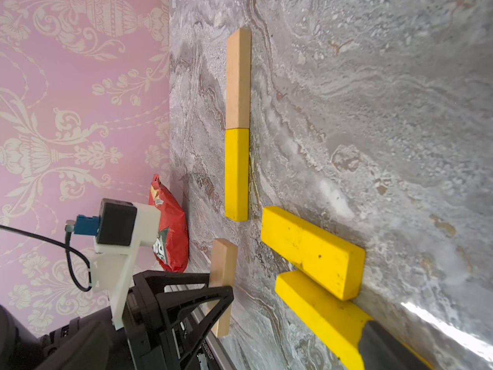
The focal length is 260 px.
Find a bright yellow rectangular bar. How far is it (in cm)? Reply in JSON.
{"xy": [337, 320], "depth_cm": 15.0}
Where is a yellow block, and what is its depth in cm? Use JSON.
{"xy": [329, 259], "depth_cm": 16.4}
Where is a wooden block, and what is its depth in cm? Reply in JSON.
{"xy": [239, 41], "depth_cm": 25.6}
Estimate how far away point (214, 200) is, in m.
0.37
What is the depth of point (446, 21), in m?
0.12
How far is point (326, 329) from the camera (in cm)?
15.0
